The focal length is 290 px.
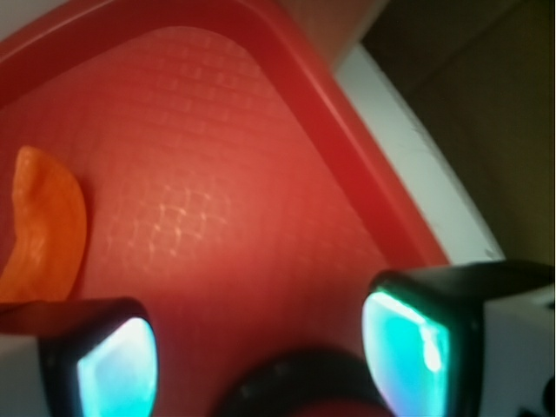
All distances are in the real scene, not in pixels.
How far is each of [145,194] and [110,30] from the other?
0.227ft

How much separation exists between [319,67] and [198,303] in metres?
0.105

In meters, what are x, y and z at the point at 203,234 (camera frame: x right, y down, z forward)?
(-0.024, 0.009, 0.115)

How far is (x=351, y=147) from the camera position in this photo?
114 mm

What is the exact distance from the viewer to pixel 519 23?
3.79 inches

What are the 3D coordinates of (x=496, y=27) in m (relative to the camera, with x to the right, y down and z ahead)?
(0.096, -0.077, 0.105)

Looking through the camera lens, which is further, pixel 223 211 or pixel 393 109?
pixel 393 109

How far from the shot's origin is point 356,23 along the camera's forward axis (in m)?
0.091

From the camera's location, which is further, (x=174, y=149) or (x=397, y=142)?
(x=397, y=142)

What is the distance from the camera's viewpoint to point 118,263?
0.354 feet

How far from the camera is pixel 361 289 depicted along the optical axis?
0.414 ft

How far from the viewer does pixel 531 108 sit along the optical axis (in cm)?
11.0

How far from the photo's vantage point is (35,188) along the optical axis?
8.2cm

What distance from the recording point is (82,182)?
108mm

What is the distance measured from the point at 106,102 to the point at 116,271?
0.224 ft

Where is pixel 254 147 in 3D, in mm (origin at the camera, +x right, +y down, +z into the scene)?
(-4, -28, 123)

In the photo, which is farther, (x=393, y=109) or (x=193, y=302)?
(x=393, y=109)

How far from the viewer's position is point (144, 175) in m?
0.113

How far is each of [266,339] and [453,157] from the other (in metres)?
0.134

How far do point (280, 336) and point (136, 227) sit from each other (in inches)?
2.85

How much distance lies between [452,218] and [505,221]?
0.032 metres
